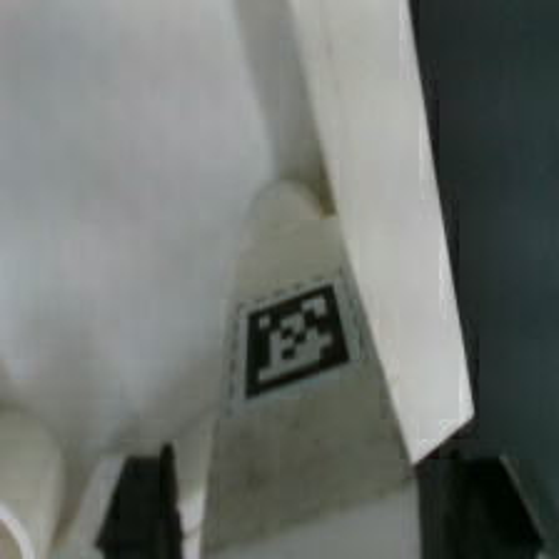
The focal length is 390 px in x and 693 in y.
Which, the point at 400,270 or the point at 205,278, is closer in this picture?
the point at 400,270

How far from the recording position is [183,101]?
0.420ft

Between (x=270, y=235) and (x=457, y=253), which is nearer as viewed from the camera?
(x=270, y=235)

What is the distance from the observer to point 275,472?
0.062 meters

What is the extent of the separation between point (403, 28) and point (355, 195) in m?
0.027

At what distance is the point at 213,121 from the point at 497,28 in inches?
3.80

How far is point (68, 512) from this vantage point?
15.9 cm

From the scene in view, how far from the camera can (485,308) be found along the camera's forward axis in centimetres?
15.6

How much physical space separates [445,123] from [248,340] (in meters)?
0.090

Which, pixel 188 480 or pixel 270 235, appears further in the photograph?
pixel 188 480

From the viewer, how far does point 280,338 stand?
85 mm

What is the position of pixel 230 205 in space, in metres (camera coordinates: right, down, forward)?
(-0.018, -0.014, 0.137)

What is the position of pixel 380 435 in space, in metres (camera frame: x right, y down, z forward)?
(0.015, 0.014, 0.061)

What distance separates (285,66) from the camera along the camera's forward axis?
12.8 centimetres

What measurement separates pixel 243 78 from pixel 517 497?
0.322 ft

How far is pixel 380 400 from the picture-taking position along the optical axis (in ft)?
0.215

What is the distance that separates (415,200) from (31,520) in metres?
0.139

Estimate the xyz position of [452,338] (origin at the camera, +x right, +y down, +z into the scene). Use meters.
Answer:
(0.054, 0.011, 0.125)

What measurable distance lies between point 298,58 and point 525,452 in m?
0.139

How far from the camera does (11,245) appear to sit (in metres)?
0.135

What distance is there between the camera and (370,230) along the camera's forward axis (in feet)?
0.378
